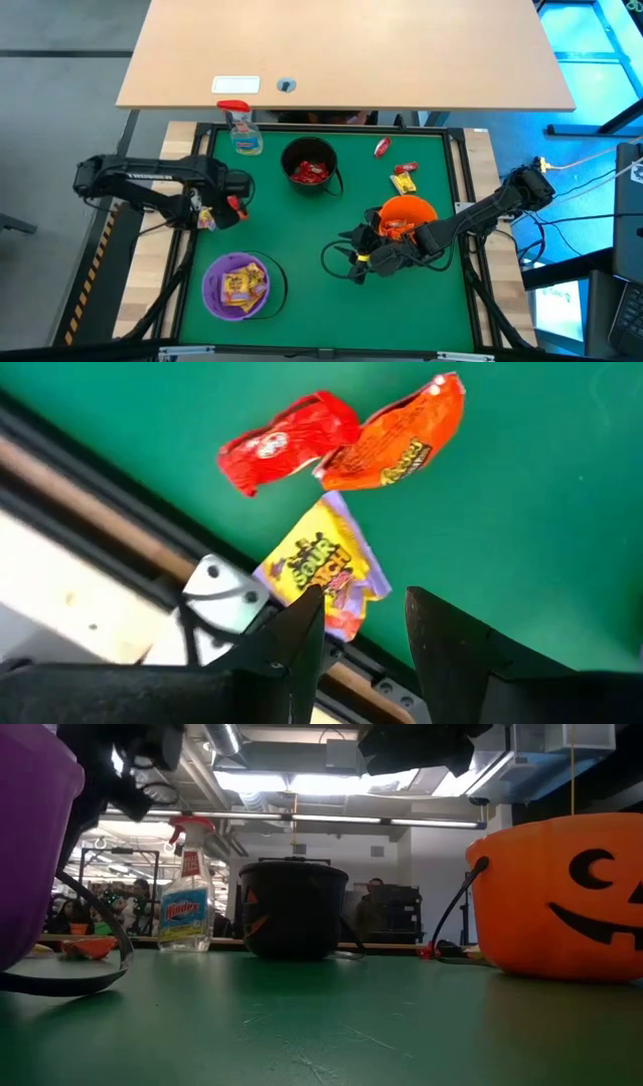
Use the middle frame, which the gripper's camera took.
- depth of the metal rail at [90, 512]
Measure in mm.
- 225 millimetres.
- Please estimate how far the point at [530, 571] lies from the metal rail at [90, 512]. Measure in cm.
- 29.8 centimetres.
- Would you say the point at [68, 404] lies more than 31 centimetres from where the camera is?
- No.
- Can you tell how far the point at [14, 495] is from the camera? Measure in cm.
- 21.7 centimetres.
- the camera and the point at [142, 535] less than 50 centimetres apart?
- Yes.
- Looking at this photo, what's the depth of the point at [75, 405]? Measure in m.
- 0.202 metres.
